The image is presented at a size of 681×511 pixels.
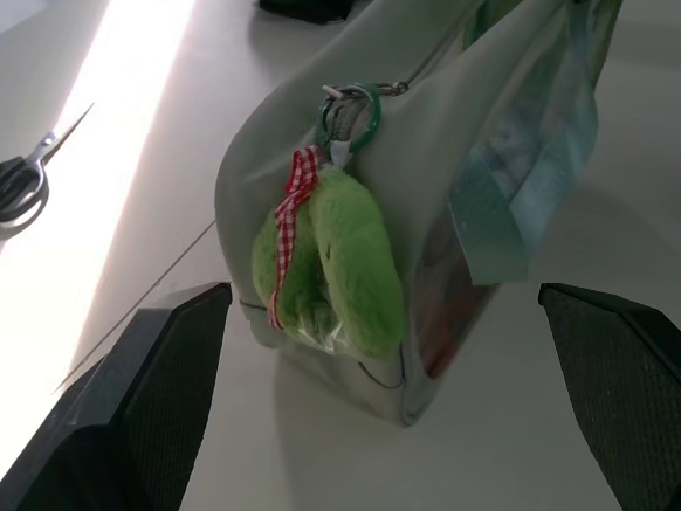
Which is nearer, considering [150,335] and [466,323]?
[150,335]

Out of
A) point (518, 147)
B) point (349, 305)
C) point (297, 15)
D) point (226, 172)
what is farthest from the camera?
point (297, 15)

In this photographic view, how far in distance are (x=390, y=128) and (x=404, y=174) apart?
0.018 meters

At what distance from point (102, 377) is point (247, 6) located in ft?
1.763

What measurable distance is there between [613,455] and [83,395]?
0.270ft

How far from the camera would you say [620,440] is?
7.4 cm

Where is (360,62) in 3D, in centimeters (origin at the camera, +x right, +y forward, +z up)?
(0.8, 17.3, 7.2)

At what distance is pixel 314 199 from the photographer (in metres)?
0.135

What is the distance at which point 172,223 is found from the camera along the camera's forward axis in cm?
32.8

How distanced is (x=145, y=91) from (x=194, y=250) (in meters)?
0.206

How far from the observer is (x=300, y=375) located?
245 millimetres

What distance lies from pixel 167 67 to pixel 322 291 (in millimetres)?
398

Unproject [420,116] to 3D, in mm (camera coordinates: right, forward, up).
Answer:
(24, 142, 43)

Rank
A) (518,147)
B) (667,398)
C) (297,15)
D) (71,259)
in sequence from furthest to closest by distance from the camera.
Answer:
(297,15) → (71,259) → (518,147) → (667,398)

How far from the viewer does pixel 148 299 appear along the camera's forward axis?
0.288 meters

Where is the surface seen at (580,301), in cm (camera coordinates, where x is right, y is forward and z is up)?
(4.6, 8.7, -0.9)

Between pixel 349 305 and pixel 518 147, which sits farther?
pixel 518 147

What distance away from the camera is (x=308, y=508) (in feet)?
0.673

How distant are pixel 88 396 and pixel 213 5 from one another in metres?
0.556

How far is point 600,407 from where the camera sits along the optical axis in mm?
80

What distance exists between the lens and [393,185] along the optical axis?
0.137m

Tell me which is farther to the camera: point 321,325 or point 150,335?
point 321,325

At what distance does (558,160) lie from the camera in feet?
0.698
